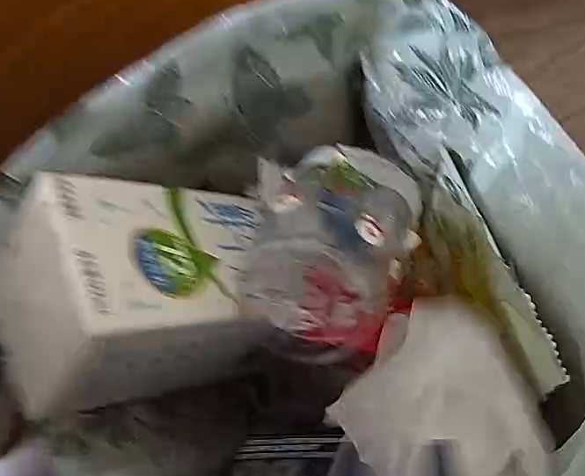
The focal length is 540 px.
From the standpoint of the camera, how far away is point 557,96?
16.26 inches

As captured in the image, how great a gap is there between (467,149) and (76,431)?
0.653 ft

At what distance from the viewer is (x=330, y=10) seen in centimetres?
21.2

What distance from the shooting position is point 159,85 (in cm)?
22.4

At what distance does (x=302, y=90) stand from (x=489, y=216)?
4.10 inches

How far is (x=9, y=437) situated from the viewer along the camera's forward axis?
43.5cm

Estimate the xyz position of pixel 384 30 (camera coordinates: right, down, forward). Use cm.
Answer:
(3.6, -9.1, 22.1)

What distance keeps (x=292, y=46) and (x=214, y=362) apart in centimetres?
13.8

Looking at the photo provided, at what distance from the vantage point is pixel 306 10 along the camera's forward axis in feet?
0.696

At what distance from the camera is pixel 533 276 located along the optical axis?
185 millimetres

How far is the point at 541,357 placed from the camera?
18.1 cm

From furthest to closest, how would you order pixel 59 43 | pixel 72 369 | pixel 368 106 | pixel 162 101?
pixel 59 43
pixel 368 106
pixel 162 101
pixel 72 369

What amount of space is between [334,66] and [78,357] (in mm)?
160

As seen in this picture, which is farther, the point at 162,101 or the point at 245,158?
the point at 245,158

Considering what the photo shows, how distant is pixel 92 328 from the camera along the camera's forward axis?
0.541 ft

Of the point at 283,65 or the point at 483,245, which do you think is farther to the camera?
the point at 283,65

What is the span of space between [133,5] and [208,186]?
175mm

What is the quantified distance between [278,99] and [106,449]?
174 mm

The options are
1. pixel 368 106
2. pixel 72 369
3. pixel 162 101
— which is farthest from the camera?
pixel 368 106

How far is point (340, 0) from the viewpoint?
0.208 meters

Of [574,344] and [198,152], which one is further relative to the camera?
[198,152]

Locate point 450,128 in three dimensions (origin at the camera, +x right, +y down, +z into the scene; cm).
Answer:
(6.2, -4.5, 20.9)

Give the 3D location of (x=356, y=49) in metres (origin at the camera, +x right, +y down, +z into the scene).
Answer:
(0.025, -0.084, 0.230)
